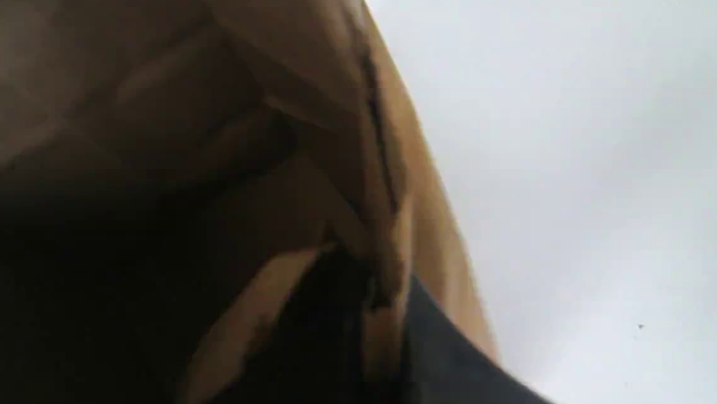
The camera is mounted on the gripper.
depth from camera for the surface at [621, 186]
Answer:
Roughly 0.253 m from the viewpoint.
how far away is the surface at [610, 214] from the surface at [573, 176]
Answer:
It comes to 0.024 m.
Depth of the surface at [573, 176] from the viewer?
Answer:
About 0.265 m from the camera.
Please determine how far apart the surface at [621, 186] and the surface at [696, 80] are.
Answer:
About 0.056 m, straight-line.
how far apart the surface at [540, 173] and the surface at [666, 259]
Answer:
It's about 0.065 m.
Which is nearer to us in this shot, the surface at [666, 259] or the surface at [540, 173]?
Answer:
The surface at [666, 259], by the look of it.
